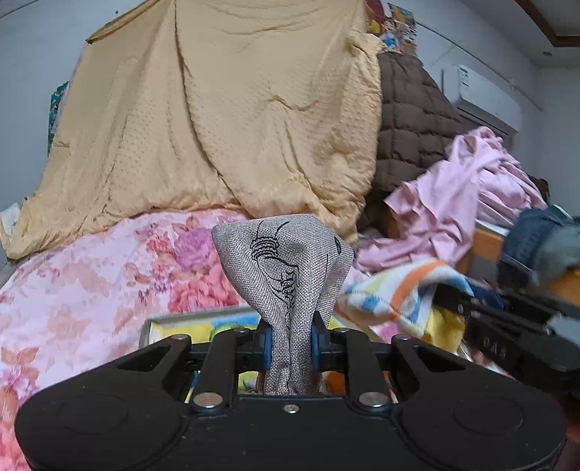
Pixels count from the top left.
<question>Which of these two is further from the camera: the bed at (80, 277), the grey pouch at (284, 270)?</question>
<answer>the bed</answer>
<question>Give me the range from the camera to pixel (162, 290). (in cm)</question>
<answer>about 54.2 centimeters</answer>
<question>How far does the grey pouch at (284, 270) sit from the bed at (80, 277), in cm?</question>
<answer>about 52.7 centimeters</answer>
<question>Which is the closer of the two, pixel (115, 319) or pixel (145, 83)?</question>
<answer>pixel (115, 319)</answer>
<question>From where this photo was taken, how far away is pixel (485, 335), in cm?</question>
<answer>about 13.0 centimeters</answer>
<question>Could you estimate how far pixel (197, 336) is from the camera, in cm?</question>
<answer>about 44.2 centimeters</answer>
